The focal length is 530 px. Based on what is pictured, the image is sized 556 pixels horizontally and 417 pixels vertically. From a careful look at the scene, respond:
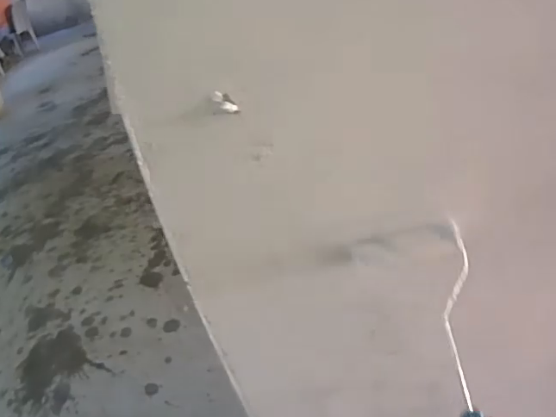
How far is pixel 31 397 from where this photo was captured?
6.476ft

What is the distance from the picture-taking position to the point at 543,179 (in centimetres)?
47.1

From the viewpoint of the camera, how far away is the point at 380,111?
438 mm

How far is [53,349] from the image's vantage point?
7.110ft

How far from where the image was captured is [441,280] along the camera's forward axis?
1.795ft

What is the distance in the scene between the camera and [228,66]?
0.42 metres
